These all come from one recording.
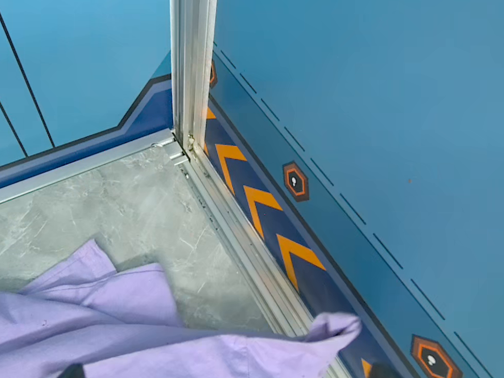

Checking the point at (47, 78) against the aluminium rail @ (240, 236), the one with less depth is the point at (47, 78).
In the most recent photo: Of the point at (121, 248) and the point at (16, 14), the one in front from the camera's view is the point at (16, 14).
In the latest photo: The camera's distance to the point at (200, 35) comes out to 42.7 centimeters.
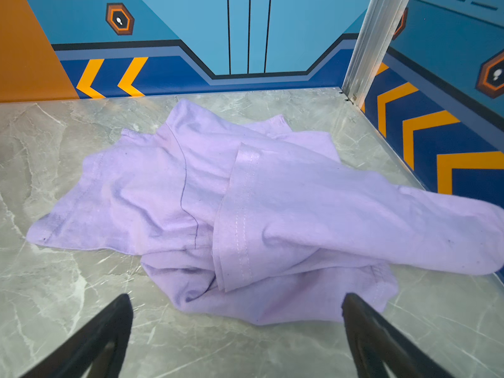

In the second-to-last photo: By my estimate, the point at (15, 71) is 36.3 centimeters from the camera.
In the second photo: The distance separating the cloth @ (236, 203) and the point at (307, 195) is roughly 6.4 centimeters.
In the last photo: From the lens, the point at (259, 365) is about 16.4 centimeters away.
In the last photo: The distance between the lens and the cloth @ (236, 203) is 18.4 centimeters.
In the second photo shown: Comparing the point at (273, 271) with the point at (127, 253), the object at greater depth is the point at (127, 253).
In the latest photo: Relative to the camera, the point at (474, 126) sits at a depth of 27.9 centimeters.
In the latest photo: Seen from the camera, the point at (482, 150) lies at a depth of 27.4 centimeters.
